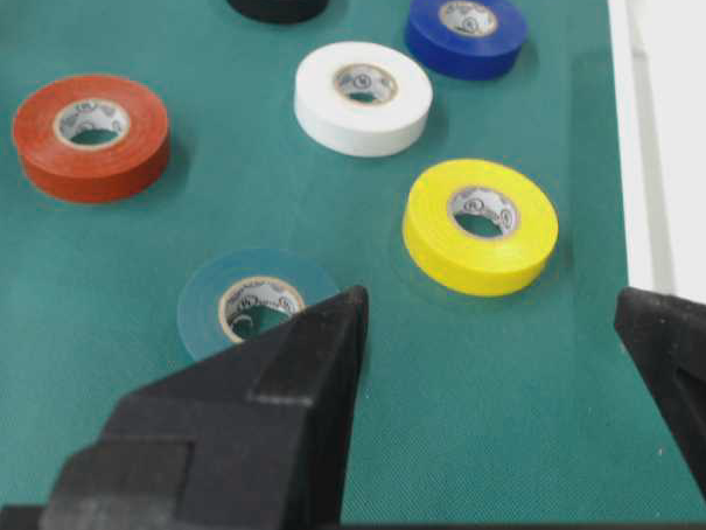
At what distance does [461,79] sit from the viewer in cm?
46.3

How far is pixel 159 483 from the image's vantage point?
0.245ft

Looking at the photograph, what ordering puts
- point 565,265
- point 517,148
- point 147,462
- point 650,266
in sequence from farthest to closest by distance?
point 517,148, point 565,265, point 650,266, point 147,462

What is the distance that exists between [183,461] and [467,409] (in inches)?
10.18

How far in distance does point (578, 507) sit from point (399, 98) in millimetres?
228

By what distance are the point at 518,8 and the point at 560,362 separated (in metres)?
0.280

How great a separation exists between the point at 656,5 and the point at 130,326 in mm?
378

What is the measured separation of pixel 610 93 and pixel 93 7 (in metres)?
0.322

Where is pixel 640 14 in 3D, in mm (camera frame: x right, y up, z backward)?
(183, 160, -487)

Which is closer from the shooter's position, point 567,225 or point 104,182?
point 104,182

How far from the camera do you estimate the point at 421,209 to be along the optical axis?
0.367m

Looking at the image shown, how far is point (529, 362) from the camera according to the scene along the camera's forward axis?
0.343 m

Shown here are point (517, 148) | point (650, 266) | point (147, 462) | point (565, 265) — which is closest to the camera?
point (147, 462)

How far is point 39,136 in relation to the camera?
366mm

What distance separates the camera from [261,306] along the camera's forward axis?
0.341m

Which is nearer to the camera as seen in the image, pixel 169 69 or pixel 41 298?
pixel 41 298

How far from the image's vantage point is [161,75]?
0.433 metres

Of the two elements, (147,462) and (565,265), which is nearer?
(147,462)

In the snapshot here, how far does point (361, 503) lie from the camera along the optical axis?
0.293 m

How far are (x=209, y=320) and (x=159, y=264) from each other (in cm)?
5.3

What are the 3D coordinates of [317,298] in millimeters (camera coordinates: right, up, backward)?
(-15, -14, -329)

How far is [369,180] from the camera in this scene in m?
0.402

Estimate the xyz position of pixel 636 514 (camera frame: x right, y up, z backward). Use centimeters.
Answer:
(11.4, -10.0, -30.4)
